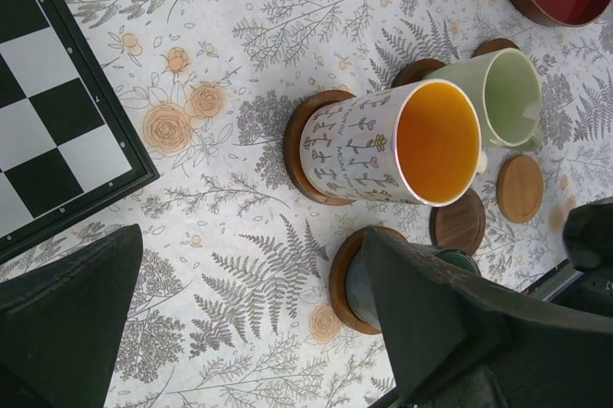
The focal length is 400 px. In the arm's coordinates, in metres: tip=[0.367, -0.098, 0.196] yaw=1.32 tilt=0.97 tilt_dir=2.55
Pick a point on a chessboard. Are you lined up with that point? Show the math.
Chessboard: at (6, 151)
Where the gripper would land if lowered straight down: (155, 217)
Gap right in the picture ≈ -0.099 m
Gap up in the picture ≈ 0.045 m
Picture right, in the arm's axes = (cos(yaw), sin(yaw)) = (cos(1.32), sin(1.32)) = (0.248, 0.969)
Picture up, in the arm's axes = (-sin(yaw), cos(yaw)) = (-0.969, 0.248)
Move = gap right × picture right + gap up × picture up = -0.099 × (0.248, 0.969) + 0.045 × (-0.969, 0.248) = (-0.068, -0.085) m
Target = tip + move = (0.367, -0.098) + (-0.068, -0.085) = (0.299, -0.183) m
Distance to move = √((-0.068)² + (-0.085)²) = 0.109 m
Lined up (within 0.02 m)? 0.109 ≥ 0.02, so no
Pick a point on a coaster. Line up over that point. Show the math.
Coaster: at (291, 156)
Where the gripper would land if lowered straight down: (155, 217)
Gap right in the picture ≈ 0.117 m
Gap up in the picture ≈ 0.053 m
Picture right, in the arm's axes = (cos(yaw), sin(yaw)) = (cos(1.32), sin(1.32)) = (0.248, 0.969)
Picture up, in the arm's axes = (-sin(yaw), cos(yaw)) = (-0.969, 0.248)
Move = gap right × picture right + gap up × picture up = 0.117 × (0.248, 0.969) + 0.053 × (-0.969, 0.248) = (-0.022, 0.127) m
Target = tip + move = (0.367, -0.098) + (-0.022, 0.127) = (0.345, 0.029) m
Distance to move = √((-0.022)² + 0.127²) = 0.129 m
Lined up to begin with (within 0.02 m)? 0.129 ≥ 0.02, so no
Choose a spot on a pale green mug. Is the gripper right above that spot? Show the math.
Pale green mug: at (498, 79)
Where the gripper would land if lowered straight down: (155, 217)
Gap right in the picture ≈ 0.309 m
Gap up in the picture ≈ 0.131 m
Picture right, in the arm's axes = (cos(yaw), sin(yaw)) = (cos(1.32), sin(1.32)) = (0.248, 0.969)
Picture up, in the arm's axes = (-sin(yaw), cos(yaw)) = (-0.969, 0.248)
Move = gap right × picture right + gap up × picture up = 0.309 × (0.248, 0.969) + 0.131 × (-0.969, 0.248) = (-0.050, 0.332) m
Target = tip + move = (0.367, -0.098) + (-0.050, 0.332) = (0.317, 0.234) m
Distance to move = √((-0.050)² + 0.332²) = 0.336 m
Lined up (within 0.02 m)? 0.336 ≥ 0.02, so no
